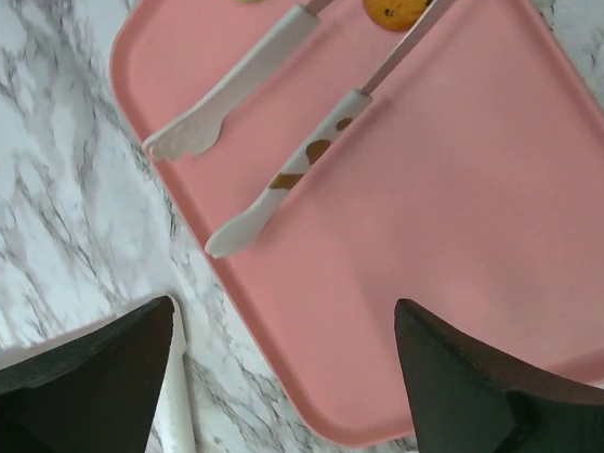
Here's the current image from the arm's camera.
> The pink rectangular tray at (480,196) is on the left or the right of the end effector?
right
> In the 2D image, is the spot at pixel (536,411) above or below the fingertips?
below
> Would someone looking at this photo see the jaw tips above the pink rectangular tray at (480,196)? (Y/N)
N
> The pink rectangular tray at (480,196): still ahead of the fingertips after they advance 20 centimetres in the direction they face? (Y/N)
N
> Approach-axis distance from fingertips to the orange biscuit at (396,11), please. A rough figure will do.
13 centimetres
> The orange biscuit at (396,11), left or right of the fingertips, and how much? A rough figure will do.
right by 5 centimetres
